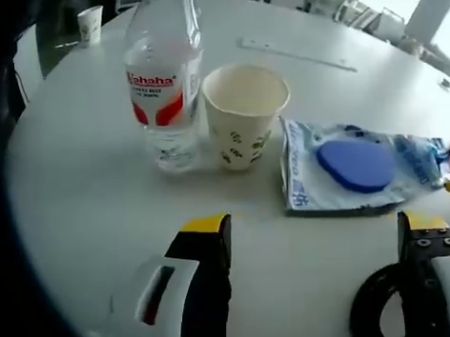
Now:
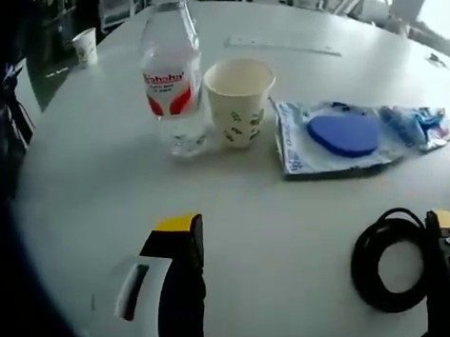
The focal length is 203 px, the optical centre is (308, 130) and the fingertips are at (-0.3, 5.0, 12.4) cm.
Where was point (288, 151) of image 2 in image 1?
[293, 182]
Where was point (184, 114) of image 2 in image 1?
[173, 126]
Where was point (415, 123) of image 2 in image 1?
[430, 156]
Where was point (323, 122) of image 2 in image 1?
[335, 148]
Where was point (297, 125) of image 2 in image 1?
[307, 150]
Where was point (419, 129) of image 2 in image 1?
[433, 164]
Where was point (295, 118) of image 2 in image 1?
[305, 142]
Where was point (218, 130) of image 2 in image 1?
[215, 148]
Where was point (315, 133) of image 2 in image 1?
[325, 162]
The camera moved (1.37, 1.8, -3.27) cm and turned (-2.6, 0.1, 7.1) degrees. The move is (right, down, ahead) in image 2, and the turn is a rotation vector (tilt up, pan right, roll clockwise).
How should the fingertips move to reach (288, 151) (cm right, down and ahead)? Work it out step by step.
Same point in image 1: (293, 182)
Lens distortion: small
Without the rotation = (293, 182) rotated by (2.6, -0.1, -7.1) degrees = (299, 174)
Disparity in y = 174 - 151 = 23 px
Pixels from centre = 174 - 130 = 44 px
Depth = (focal length · move down - pixels from centre · move ahead) / disparity = (203 · 1.8 - 44 · (-3.27)) / 23 = (365.4 - (-143.88)) / 23 = 509.28 / 23 = 22.1 cm
Right of the camera = (x - centre x) · depth / focal length = (288 - 308) · 22.1 / 203 = -2.2 cm
Down from the camera = (y - centre y) · depth / focal length = (151 - 130) · 22.1 / 203 = 2.3 cm
From the fingertips = (right, down, depth) - fingertips = (-2.2, 2.3, 22.1) - (-0.3, 5.0, 12.4) = (-1.9, -2.7, 9.7) cm
If I closed now, would that point be between the fingertips? no
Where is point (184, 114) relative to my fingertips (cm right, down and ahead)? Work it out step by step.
Same point in image 1: (173, 126)
Lens distortion: too large to triangulate
Estimated depth ≈ 15.3 cm
Right of the camera ≈ -10.9 cm
Down from the camera ≈ -1.4 cm
From the fingertips = (right, down, depth) - fingertips = (-10.9, -1.4, 15.3) - (-0.3, 5.0, 12.4) = (-10.6, -6.4, 2.9) cm
If I closed now, would that point be between the fingertips? no
